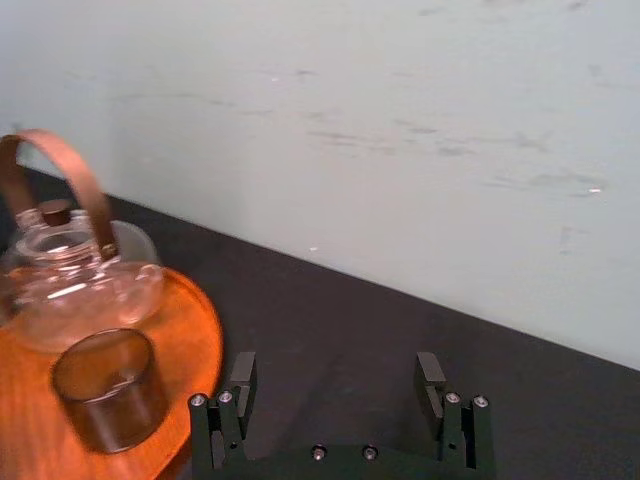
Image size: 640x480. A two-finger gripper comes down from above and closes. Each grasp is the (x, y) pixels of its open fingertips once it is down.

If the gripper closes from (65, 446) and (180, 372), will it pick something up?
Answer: Yes

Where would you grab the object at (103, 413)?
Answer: [[43, 420], [172, 363]]

